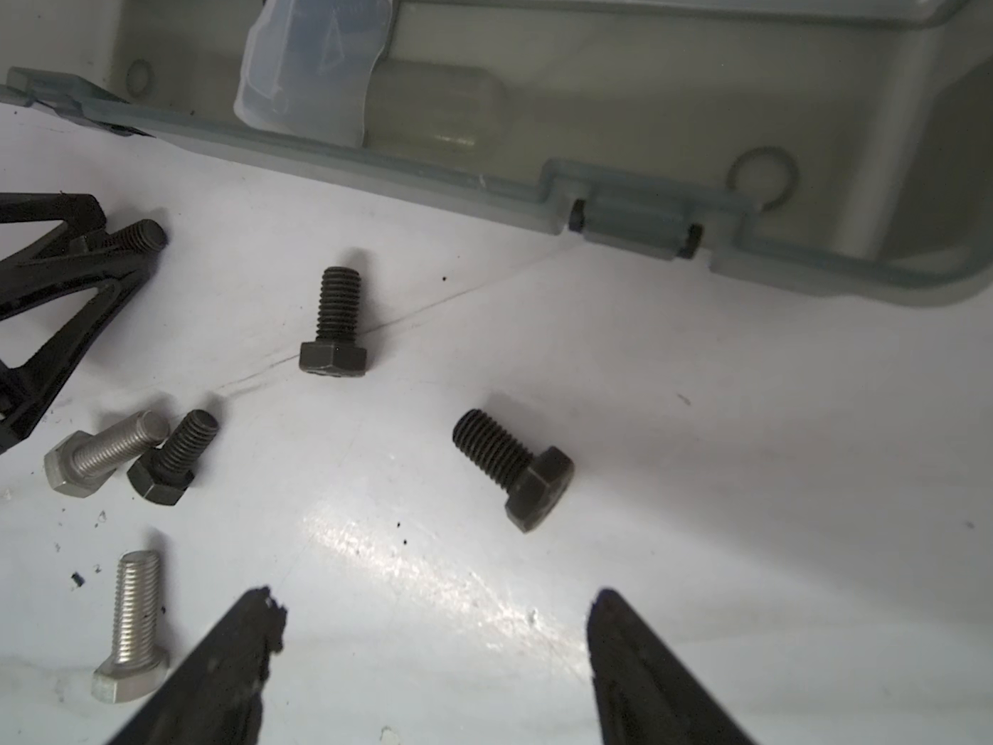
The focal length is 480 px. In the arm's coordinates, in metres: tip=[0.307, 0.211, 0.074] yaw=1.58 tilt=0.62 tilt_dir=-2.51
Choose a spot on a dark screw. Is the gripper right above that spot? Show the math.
Dark screw: at (536, 478)
Going straight down, the gripper lands at: (497, 516)
Error right in the picture ~ 0.016 m
Error up in the picture ~ 0.018 m
Picture right, in the arm's axes = (cos(yaw), sin(yaw)) = (cos(1.58), sin(1.58)) = (-0.009, 1.000)
Picture up, in the arm's axes = (-sin(yaw), cos(yaw)) = (-1.000, -0.009)
Move = error right * picture right + error up * picture up = 0.016 * (-0.009, 1.000) + 0.018 * (-1.000, -0.009) = (-0.018, 0.016) m
Target = tip + move = (0.307, 0.211) + (-0.018, 0.016) = (0.289, 0.227) m
Length of the move = sqrt((-0.018)**2 + 0.016**2) = 0.024 m
Lined up (within 0.02 m)? 0.024 >= 0.02, so no
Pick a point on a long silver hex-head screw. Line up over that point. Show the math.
Long silver hex-head screw: at (128, 677)
Going straight down, the gripper lands at: (497, 516)
Error right in the picture ~ -0.145 m
Error up in the picture ~ -0.070 m
Picture right, in the arm's axes = (cos(yaw), sin(yaw)) = (cos(1.58), sin(1.58)) = (-0.009, 1.000)
Picture up, in the arm's axes = (-sin(yaw), cos(yaw)) = (-1.000, -0.009)
Move = error right * picture right + error up * picture up = -0.145 * (-0.009, 1.000) + (-0.070) * (-1.000, -0.009) = (0.071, -0.144) m
Target = tip + move = (0.307, 0.211) + (0.071, -0.144) = (0.378, 0.067) m
Length of the move = sqrt(0.071**2 + (-0.144)**2) = 0.161 m
Already lined up (within 0.02 m)? 0.161 >= 0.02, so no
